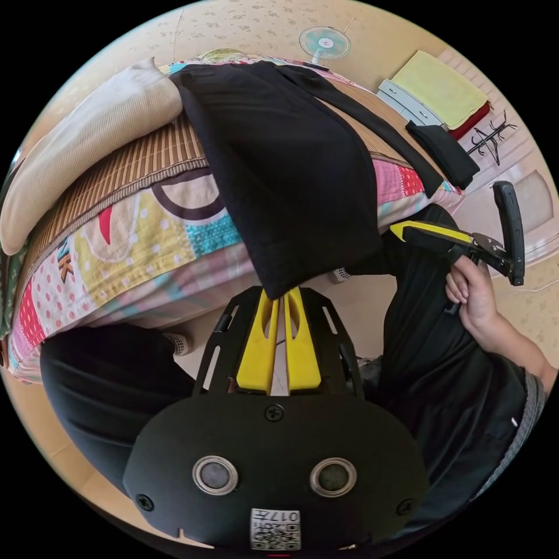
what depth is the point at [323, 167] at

16.3 cm

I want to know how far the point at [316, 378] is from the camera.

6.2 cm

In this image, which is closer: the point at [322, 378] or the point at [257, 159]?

The point at [322, 378]

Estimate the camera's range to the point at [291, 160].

15.0 cm

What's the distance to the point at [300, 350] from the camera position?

7.4 cm

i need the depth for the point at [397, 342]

26.3 cm

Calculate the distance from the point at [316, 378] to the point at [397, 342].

30.2 cm

